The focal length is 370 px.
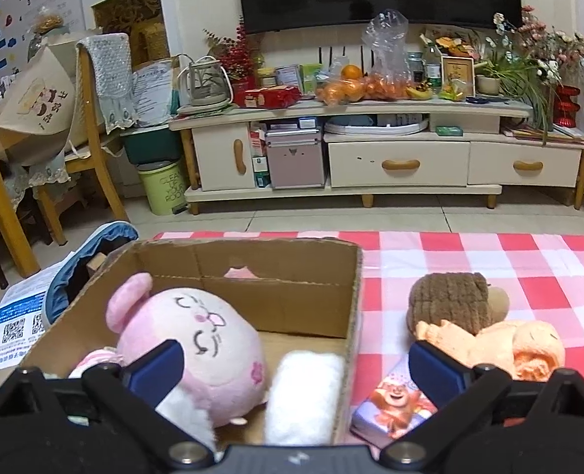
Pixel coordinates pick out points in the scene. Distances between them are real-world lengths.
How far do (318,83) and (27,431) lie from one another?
50.96 inches

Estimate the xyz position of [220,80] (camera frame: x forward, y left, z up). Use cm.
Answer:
(130.9, 27.2, 59.7)

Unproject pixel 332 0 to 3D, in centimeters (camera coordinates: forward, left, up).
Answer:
(119.8, -14.7, 90.3)

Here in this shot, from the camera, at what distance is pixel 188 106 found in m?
1.34

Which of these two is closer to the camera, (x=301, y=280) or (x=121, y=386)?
(x=121, y=386)

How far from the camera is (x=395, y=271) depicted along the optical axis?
1.250 ft

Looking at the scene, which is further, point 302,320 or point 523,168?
point 523,168

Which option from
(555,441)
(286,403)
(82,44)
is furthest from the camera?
(82,44)

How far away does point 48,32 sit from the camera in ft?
3.93

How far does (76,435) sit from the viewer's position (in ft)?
0.18

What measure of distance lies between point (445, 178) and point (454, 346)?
3.767 feet

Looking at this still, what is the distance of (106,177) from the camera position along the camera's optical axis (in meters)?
1.30

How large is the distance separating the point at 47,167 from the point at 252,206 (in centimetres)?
86.0

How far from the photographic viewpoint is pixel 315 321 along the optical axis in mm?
300

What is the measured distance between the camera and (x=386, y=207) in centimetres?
133.5

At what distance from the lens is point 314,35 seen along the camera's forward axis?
52.09 inches

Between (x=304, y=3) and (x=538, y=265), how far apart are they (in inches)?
50.53
